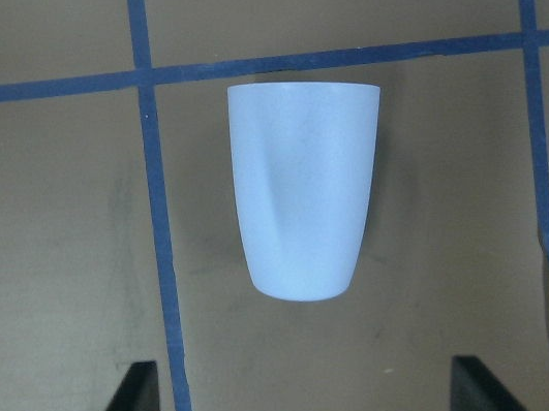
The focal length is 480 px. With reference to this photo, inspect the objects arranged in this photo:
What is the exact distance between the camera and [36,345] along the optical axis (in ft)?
0.945

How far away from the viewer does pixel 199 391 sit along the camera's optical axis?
0.969ft

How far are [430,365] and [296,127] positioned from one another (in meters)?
0.181

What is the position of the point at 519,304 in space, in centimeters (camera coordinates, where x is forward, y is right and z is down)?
(30.5, 15.4, 6.2)

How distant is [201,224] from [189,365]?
0.086 metres

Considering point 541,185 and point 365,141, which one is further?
point 541,185

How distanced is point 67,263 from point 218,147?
0.377 feet

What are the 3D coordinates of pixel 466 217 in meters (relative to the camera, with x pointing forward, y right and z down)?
(0.300, 0.119, 0.007)

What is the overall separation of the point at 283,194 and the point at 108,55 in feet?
0.475

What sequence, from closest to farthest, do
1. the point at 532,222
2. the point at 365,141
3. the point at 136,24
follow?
the point at 365,141
the point at 136,24
the point at 532,222

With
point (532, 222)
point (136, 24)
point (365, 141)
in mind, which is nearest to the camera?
point (365, 141)

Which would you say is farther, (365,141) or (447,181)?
(447,181)

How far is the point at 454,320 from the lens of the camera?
11.91 inches

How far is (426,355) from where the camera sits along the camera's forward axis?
0.303m

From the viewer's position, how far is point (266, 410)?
0.298 meters

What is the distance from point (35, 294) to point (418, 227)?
236mm

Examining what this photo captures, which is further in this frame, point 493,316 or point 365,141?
point 493,316

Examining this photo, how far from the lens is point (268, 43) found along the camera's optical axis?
287 mm

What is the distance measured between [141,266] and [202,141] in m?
0.084

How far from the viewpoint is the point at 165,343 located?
0.960ft

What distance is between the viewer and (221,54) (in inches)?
11.26

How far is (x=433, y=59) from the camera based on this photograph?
0.964ft

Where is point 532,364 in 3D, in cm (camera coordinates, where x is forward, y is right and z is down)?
(30.7, 16.3, 10.0)
